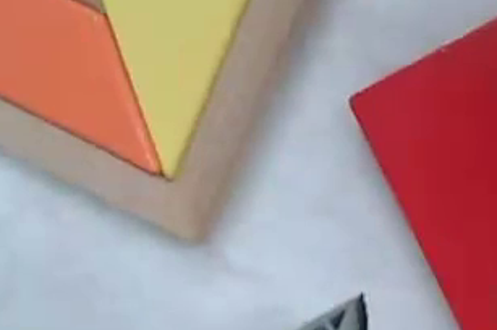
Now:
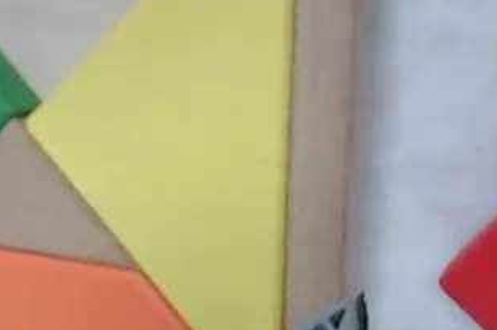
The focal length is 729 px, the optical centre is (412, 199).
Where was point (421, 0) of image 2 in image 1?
out of view
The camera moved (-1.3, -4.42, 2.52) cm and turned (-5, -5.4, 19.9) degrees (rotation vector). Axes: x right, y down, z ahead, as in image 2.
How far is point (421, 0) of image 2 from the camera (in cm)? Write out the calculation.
Match in image 1: out of view, so can't triangulate
Depth by eye ≈ 12.3 cm
